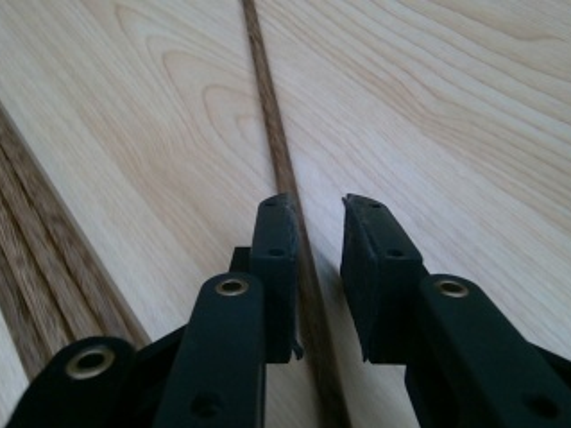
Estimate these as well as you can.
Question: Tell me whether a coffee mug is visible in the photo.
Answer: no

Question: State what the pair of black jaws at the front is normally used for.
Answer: gripping and holding objects

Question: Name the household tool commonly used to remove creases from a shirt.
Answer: an iron

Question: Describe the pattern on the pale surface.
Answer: wavy wood grain

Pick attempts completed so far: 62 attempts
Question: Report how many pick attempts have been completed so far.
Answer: So far, 62 attempts have been completed.

Question: Estimate depth: the spot at pixel column 274, row 153.
Answer: Approximately 13.8 cm.

Question: Camera distance of the single dark wooden chopstick located at column 267, row 108?
Answer: Approximately 14.9 cm.

